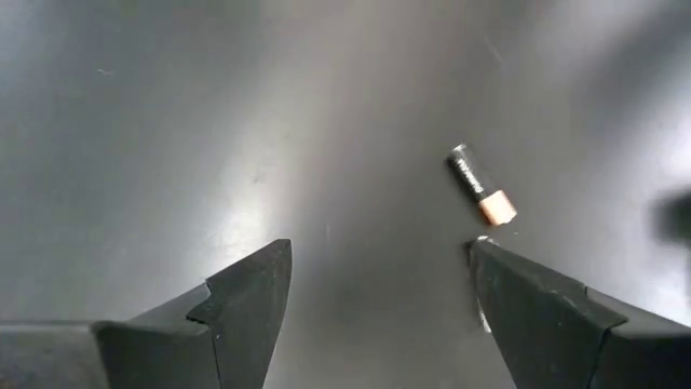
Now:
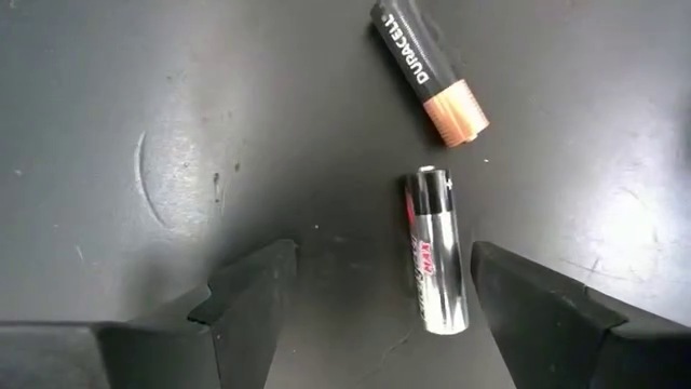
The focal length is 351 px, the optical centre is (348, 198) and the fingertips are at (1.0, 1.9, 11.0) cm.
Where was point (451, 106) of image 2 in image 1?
[494, 203]
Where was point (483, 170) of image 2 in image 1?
[514, 238]
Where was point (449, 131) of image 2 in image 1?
[493, 217]
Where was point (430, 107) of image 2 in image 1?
[482, 204]
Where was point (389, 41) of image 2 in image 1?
[459, 170]
